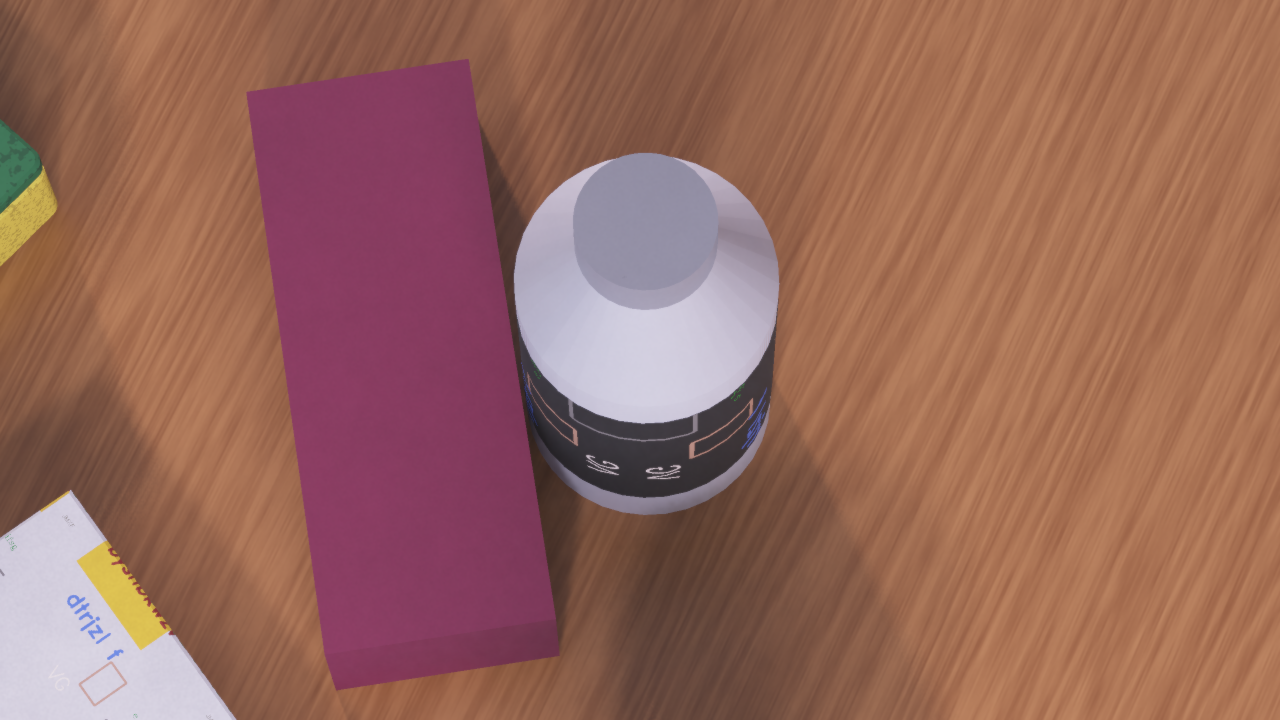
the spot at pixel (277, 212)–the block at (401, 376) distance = 4.9 centimeters
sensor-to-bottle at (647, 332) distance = 92.1 centimeters
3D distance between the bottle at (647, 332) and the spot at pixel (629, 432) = 3.9 centimeters
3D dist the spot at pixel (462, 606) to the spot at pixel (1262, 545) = 18.7 centimeters
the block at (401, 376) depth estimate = 99.1 centimeters
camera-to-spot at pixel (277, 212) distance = 100.3 centimeters
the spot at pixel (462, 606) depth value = 97.5 centimeters
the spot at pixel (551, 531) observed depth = 101.6 centimeters
